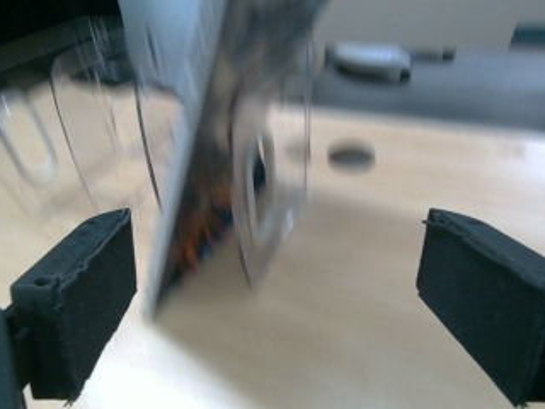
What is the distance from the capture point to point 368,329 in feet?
0.810

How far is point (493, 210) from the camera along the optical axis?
324 mm

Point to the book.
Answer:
(200, 154)

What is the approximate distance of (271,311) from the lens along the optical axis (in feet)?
0.858

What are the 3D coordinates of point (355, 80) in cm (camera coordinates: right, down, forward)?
(41.6, -63.0, 192.0)

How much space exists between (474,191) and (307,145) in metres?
0.155

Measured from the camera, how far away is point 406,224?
1.043 feet

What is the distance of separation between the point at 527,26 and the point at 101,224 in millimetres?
1457

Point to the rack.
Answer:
(29, 135)

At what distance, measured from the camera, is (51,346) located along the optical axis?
62mm

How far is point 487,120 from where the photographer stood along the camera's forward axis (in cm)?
154.7

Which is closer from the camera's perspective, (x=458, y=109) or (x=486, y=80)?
(x=458, y=109)

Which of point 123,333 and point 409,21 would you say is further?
point 409,21

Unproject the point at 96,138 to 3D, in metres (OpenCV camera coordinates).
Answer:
(-0.163, -0.061, 0.329)

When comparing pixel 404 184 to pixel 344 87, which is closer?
pixel 404 184

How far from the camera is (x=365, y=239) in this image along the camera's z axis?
1.008ft

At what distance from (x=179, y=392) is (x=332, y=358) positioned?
0.317ft

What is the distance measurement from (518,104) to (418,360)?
174.6 cm

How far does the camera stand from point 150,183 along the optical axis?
1.268 ft
